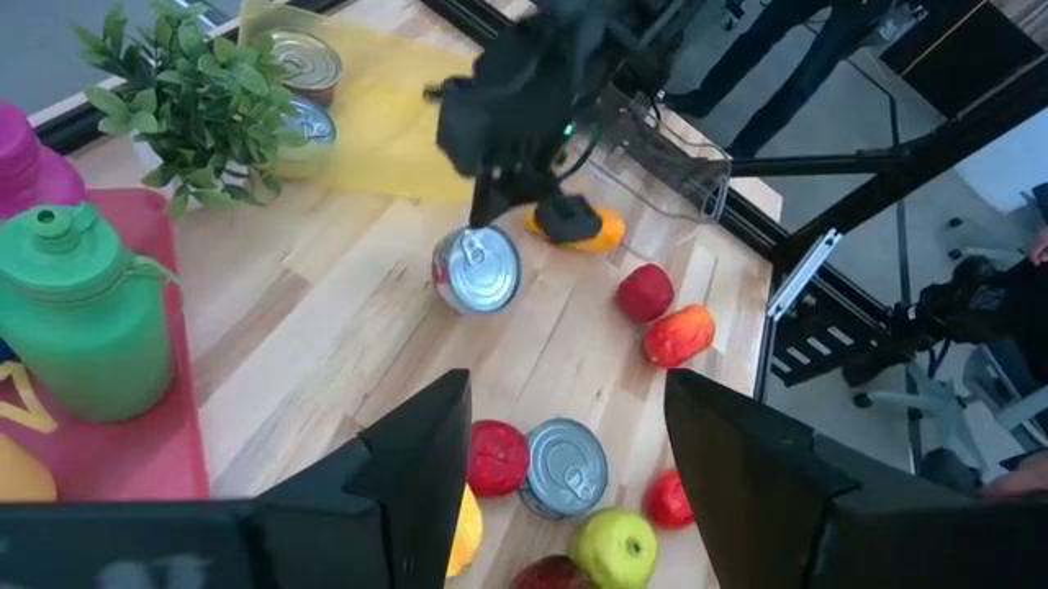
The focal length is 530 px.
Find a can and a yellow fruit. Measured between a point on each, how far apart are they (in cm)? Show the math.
Can: pixel (565, 483), depth ≈ 47.5 cm
Yellow fruit: pixel (475, 530), depth ≈ 40.8 cm
Gap in the image plane ≈ 7.6 cm
Depth gap = 47.5 − 40.8 = 6.7 cm
Straight-line distance = √(gap in the image plane² + depth gap²) = √(7.6² + 6.7²) = 10.1 cm
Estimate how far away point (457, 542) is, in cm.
39.3
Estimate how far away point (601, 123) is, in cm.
78.0
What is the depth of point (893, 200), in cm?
69.5
